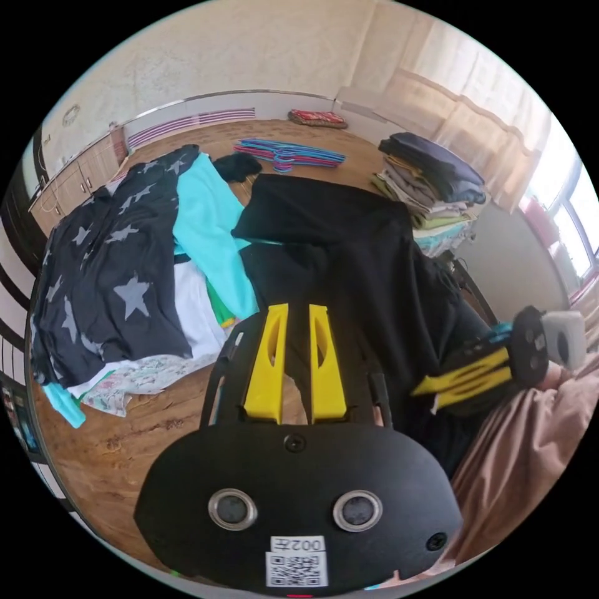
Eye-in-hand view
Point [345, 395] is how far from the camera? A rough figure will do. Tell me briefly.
0.07 meters.
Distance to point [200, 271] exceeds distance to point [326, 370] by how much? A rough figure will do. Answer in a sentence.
The gap is 0.16 meters.
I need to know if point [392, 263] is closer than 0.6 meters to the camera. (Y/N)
Y
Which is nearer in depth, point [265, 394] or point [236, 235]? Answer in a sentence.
Point [265, 394] is closer to the camera.
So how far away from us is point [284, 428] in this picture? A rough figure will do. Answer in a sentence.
It's roughly 0.05 meters from the lens.
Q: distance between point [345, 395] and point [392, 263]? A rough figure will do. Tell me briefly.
About 0.39 meters, straight-line.
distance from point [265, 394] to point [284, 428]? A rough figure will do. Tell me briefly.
~0.02 meters
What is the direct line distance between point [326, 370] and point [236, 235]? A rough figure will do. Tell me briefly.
0.35 meters
